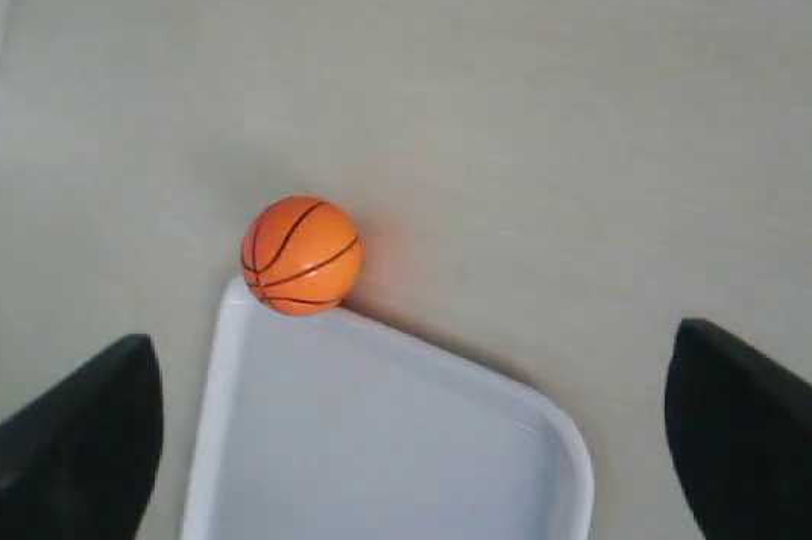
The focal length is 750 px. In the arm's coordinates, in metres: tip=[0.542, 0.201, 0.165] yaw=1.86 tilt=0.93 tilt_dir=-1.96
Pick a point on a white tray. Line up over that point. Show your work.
White tray: pixel (386, 457)
Spot straight below the gripper: (779, 352)
Error right in the picture: about -0.178 m
Error up in the picture: about -0.058 m
Picture right, in the arm's axes = (cos(yaw), sin(yaw)) = (cos(1.86), sin(1.86)) = (-0.285, 0.958)
Picture up, in the arm's axes = (-sin(yaw), cos(yaw)) = (-0.958, -0.285)
Move = error right * picture right + error up * picture up = -0.178 * (-0.285, 0.958) + (-0.058) * (-0.958, -0.285) = (0.106, -0.154) m
Goal = tip + move = (0.542, 0.201) + (0.106, -0.154) = (0.648, 0.047) m
Distance to move = sqrt(0.106^2 + (-0.154)^2) = 0.187 m
Already lined up (within 0.02 m)? 0.187 >= 0.02, so no
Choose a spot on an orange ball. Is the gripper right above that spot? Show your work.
Orange ball: pixel (301, 252)
Spot straight below the gripper: (779, 352)
Error right in the picture: about -0.177 m
Error up in the picture: about 0.034 m
Picture right, in the arm's axes = (cos(yaw), sin(yaw)) = (cos(1.86), sin(1.86)) = (-0.285, 0.958)
Picture up, in the arm's axes = (-sin(yaw), cos(yaw)) = (-0.958, -0.285)
Move = error right * picture right + error up * picture up = -0.177 * (-0.285, 0.958) + 0.034 * (-0.958, -0.285) = (0.018, -0.179) m
Goal = tip + move = (0.542, 0.201) + (0.018, -0.179) = (0.560, 0.022) m
Distance to move = sqrt(0.018^2 + (-0.179)^2) = 0.180 m
Lined up (within 0.02 m)? 0.180 >= 0.02, so no
